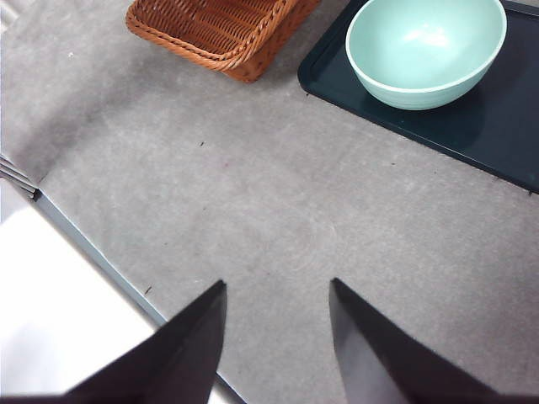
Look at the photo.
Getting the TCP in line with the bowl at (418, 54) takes 133 mm right and 71 mm up.
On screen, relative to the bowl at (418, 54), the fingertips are lower.
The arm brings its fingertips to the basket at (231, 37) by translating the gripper 53 mm left, 89 mm up and 381 mm forward.
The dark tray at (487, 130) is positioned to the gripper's right.
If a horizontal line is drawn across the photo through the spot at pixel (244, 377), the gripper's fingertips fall above it.
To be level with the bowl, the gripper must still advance 279 mm.
